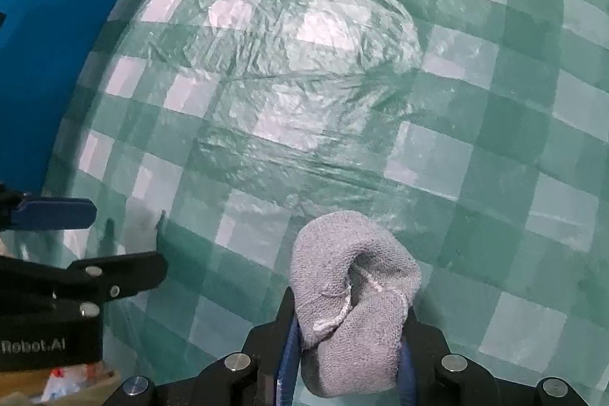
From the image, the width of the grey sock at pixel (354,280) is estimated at 3.8 centimeters.
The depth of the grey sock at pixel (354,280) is 10.5 centimeters.
